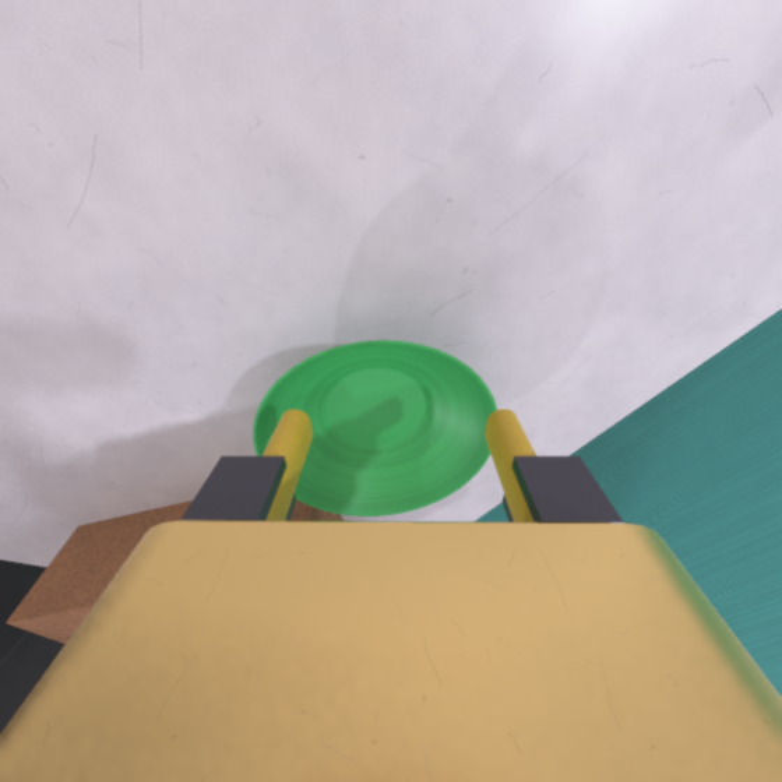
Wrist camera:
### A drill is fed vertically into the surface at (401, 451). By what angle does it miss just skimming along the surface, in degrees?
52

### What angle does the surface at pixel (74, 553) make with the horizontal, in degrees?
90

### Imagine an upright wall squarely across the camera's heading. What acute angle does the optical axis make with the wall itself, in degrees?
37

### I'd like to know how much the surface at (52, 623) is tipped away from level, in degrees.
0

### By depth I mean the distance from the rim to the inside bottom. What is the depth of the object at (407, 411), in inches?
1.4

